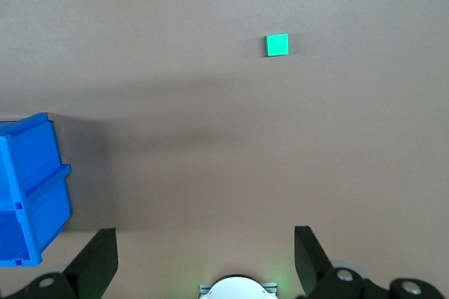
From the end effector's own viewpoint, up or down to point at the green cube at (276, 43)? Use a full sentence.

In my own camera frame, to point at the green cube at (276, 43) I have to go up.

Advance the TCP 60 centimeters along its approach direction: would it remain short of the green cube at (276, 43)?

No.

How far do I shift left or right to line up with the green cube at (276, 43)? Use a full sentence.

The left/right gap between the gripper fingers and the green cube at (276, 43) measures 10.2 centimeters right.

